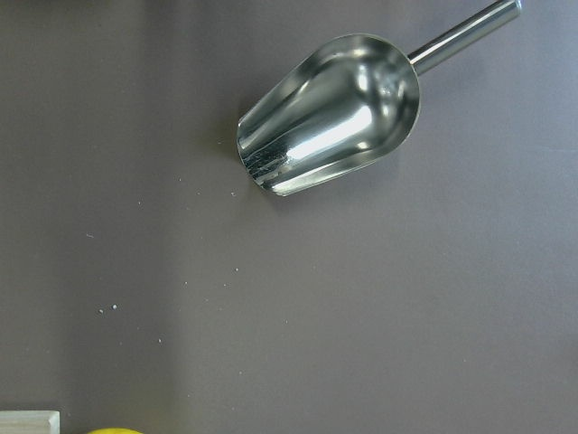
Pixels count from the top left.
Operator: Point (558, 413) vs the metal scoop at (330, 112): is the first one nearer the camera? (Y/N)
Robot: N
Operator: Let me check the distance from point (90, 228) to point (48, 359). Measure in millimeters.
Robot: 111 mm
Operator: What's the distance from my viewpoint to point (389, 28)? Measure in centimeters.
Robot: 36.1 cm
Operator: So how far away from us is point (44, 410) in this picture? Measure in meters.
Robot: 0.335 m
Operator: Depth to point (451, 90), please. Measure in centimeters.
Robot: 36.9 cm
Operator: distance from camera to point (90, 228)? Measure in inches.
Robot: 13.2 in
